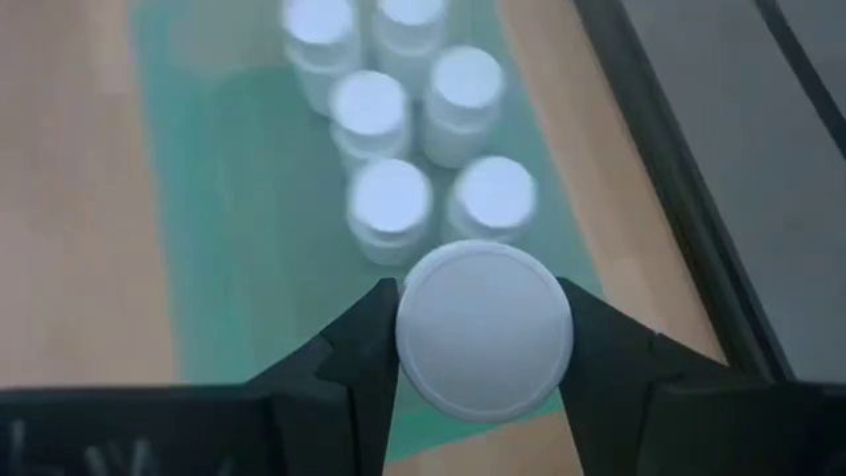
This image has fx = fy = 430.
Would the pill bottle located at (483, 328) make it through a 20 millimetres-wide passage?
no
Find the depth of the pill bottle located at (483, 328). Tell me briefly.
Measured from the camera, the pill bottle located at (483, 328) is 8.3 centimetres away.
